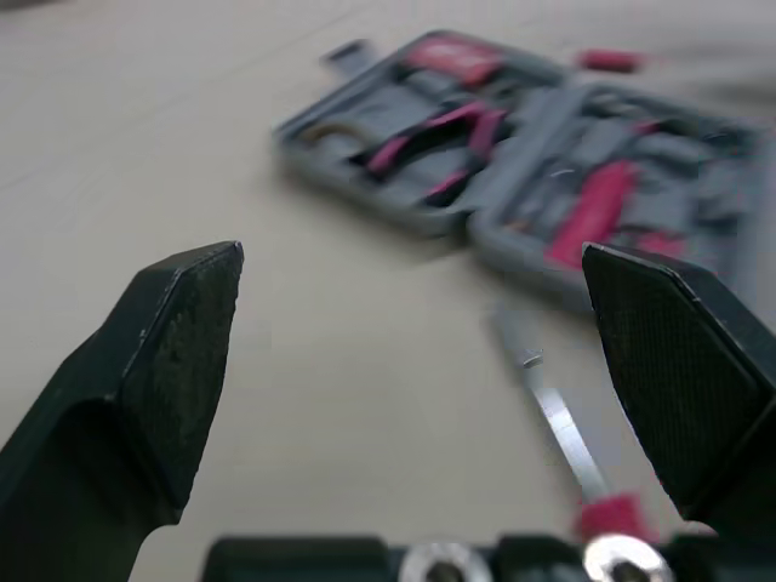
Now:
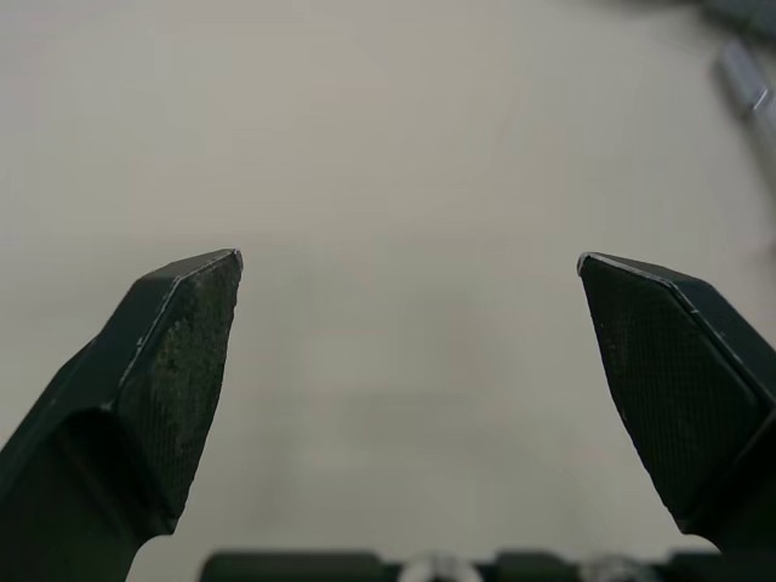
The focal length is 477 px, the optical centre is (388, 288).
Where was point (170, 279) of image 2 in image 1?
on the gripper
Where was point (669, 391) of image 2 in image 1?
on the gripper
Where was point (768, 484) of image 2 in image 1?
on the gripper
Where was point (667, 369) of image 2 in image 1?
on the gripper
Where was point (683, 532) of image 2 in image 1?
on the gripper
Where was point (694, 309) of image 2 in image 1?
on the gripper
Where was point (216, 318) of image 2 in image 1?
on the gripper
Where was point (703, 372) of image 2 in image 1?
on the gripper
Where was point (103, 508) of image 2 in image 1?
on the gripper
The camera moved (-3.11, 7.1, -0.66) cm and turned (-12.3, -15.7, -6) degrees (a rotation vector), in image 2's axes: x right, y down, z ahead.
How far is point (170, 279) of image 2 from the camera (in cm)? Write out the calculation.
In image 1: it moves with the camera, so can't triangulate
Depth by eye ≈ 7.0 cm
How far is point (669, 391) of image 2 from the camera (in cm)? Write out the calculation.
In image 1: it moves with the camera, so can't triangulate
Depth by eye ≈ 6.9 cm
